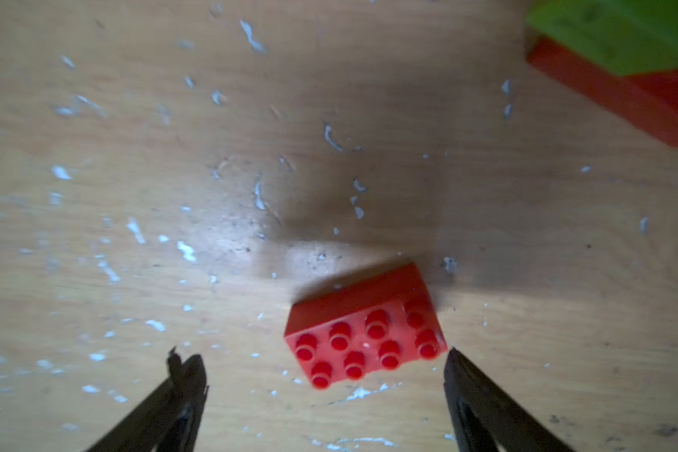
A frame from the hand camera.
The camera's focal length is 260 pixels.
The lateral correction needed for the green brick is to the right.
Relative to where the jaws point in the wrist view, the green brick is 9.8 cm up.
